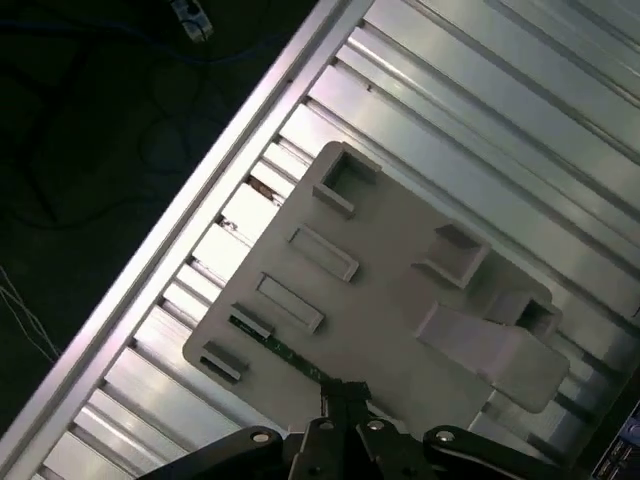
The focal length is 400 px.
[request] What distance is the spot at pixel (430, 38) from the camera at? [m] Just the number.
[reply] 0.324
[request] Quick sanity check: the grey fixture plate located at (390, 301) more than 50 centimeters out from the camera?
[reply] no
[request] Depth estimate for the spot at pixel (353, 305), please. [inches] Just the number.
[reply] 12.0
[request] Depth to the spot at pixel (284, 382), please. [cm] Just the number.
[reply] 30.3
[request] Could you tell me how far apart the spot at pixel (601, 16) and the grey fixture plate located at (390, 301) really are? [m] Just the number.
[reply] 0.293
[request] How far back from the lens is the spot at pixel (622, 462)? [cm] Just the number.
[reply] 27.9
